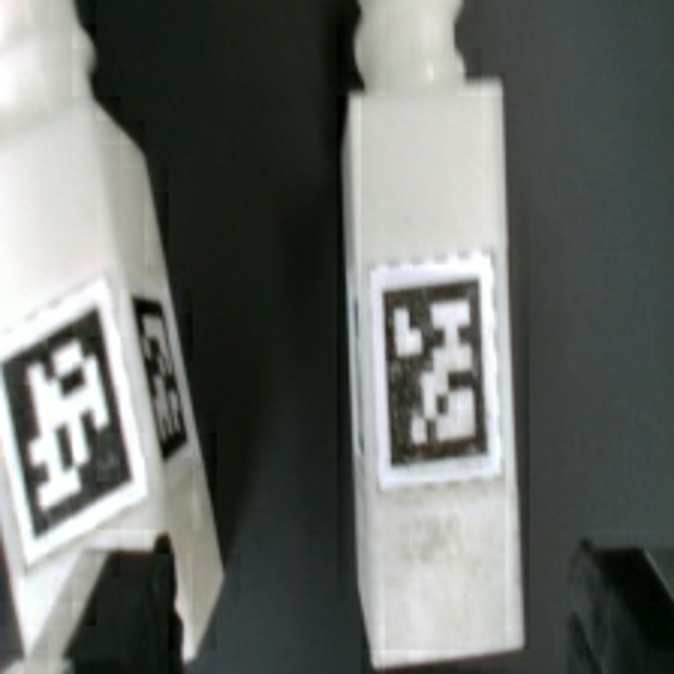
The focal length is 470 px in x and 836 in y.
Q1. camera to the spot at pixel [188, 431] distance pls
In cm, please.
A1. 11.2

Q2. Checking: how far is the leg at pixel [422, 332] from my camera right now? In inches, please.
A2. 3.6

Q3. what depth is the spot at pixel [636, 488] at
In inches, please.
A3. 5.0

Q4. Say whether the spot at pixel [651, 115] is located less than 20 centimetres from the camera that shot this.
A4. Yes.

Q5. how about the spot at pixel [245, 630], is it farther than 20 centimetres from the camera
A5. No.

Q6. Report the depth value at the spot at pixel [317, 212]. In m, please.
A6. 0.122

